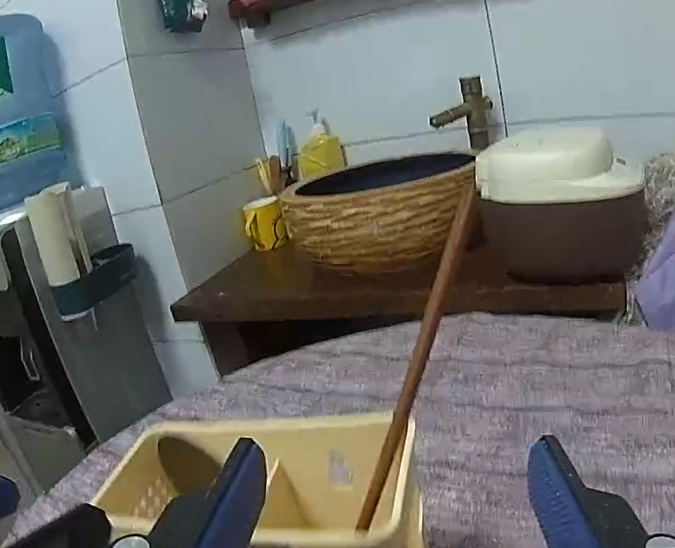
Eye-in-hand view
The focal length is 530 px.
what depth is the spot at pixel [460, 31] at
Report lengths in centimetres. About 101.5 centimetres.
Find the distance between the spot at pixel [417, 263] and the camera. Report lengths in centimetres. About 82.4 centimetres.
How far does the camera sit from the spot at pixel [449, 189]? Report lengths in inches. About 30.7 inches.
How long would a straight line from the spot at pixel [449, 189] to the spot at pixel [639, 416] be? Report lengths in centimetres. About 48.4 centimetres.
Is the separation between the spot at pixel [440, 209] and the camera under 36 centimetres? No.
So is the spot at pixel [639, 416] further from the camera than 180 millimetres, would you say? Yes.
